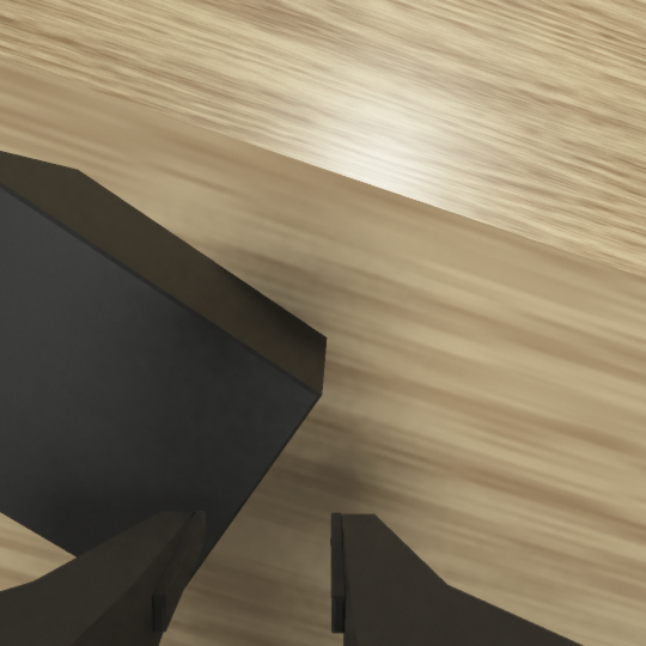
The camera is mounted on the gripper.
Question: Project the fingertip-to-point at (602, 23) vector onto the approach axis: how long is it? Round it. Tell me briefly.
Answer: Around 7 centimeters to go.

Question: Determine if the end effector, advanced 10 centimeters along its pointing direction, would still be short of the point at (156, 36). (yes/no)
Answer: No.

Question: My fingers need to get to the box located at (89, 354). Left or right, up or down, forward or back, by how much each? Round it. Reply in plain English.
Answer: 4 centimeters left, 3 centimeters up and 1 centimeter forward in the gripper frame.

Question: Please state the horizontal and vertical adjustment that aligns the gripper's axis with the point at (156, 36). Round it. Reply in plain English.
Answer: Needs 4 centimeters left and 12 centimeters up to point at the point at (156, 36).

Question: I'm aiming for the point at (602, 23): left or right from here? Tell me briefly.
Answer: From what I can see, right.

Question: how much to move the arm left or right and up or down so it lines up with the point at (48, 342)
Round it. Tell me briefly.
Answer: 5 centimeters left and 3 centimeters up should do it.

